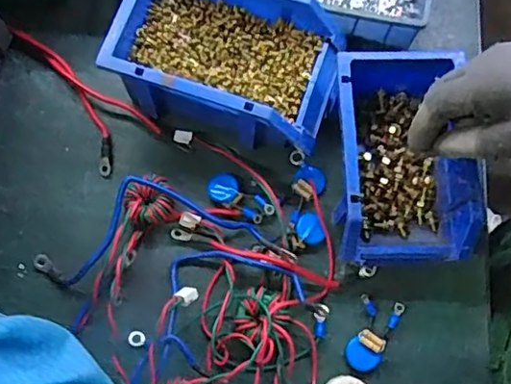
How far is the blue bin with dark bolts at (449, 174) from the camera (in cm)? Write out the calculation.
Edges: (412, 51), (412, 263)
Physical span ≈ 17.0 cm
Span in the image = 263 − 51 = 212 px
Focal length ≈ 570 px
Depth = focal length × physical span ÷ span in the image = 570 × 17.0 ÷ 212 = 45.7 cm
